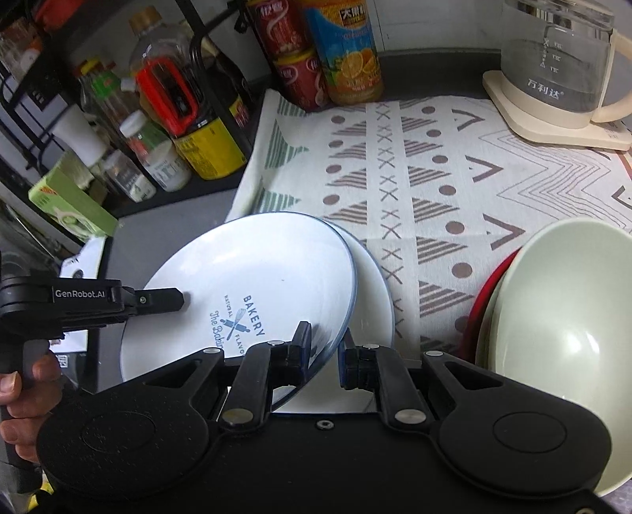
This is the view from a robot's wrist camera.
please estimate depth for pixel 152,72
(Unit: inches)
8.7 inches
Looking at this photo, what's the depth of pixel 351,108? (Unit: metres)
0.374 metres
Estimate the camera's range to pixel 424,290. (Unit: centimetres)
23.8 centimetres
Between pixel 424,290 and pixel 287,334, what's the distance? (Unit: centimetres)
12.6 centimetres
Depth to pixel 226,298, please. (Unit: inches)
8.0 inches
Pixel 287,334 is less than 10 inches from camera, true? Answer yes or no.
yes
